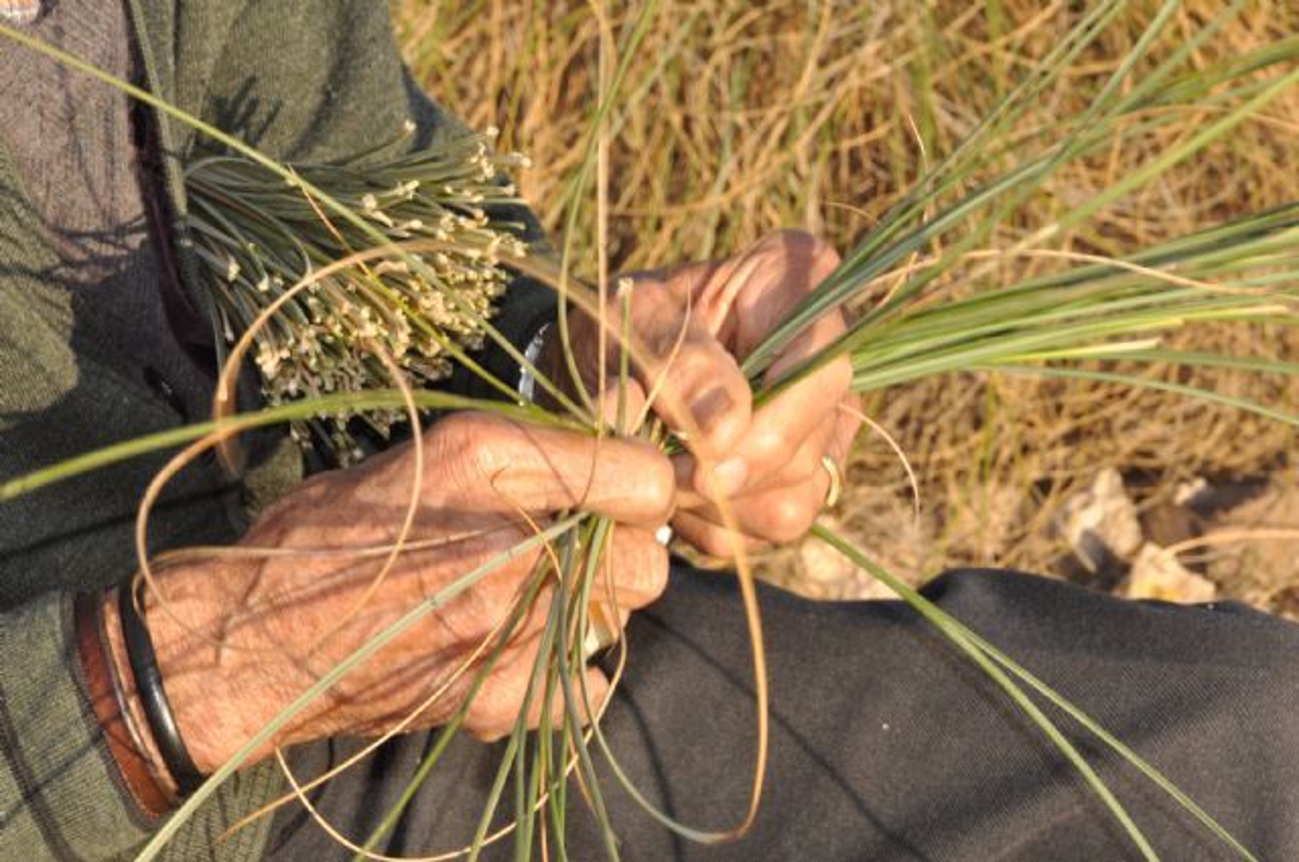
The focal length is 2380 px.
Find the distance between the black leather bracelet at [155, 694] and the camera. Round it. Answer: 63 centimeters
